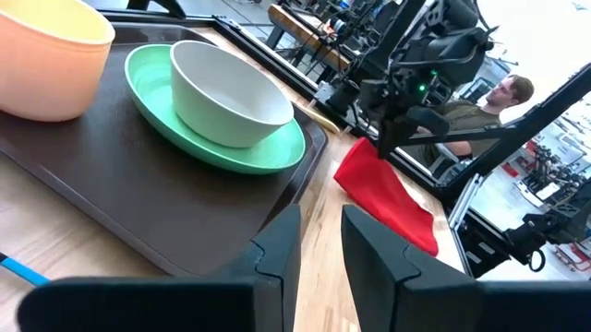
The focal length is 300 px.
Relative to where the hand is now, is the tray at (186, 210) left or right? left
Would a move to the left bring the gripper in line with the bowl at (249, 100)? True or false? true
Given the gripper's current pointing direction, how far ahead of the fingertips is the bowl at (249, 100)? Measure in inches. 14.7
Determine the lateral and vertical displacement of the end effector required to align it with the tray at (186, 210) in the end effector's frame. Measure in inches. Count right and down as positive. (-4.6, 3.2)
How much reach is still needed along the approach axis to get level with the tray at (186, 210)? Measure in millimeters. 159
